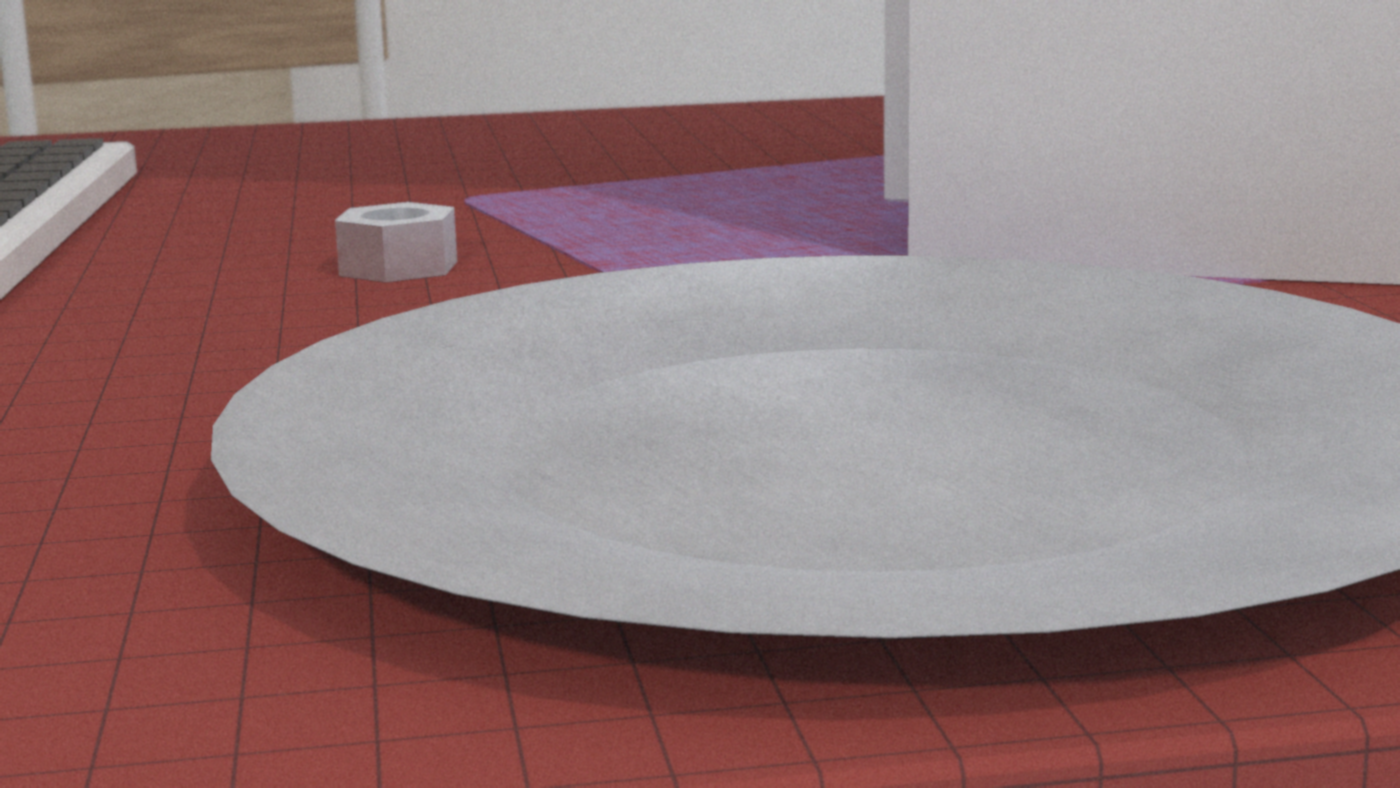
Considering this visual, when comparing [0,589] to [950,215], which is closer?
[0,589]

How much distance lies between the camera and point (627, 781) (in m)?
0.287

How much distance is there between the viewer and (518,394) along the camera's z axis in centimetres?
45.6

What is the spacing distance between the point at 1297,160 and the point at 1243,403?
0.153m

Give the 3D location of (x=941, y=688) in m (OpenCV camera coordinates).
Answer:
(0.037, 0.045, 0.315)

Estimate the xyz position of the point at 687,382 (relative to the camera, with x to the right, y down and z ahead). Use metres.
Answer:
(-0.003, -0.003, 0.470)

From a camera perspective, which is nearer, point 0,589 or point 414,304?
point 0,589

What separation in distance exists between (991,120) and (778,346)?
0.422ft

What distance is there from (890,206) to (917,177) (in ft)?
0.320

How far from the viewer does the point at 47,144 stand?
77.1cm

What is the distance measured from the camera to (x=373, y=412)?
426 mm

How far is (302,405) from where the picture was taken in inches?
16.71

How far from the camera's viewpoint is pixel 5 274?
0.591m

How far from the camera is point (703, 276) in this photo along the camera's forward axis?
531 millimetres

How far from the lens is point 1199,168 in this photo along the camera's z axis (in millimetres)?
573

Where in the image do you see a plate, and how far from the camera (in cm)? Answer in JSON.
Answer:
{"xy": [843, 445], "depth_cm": 42.0}

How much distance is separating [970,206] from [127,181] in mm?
353
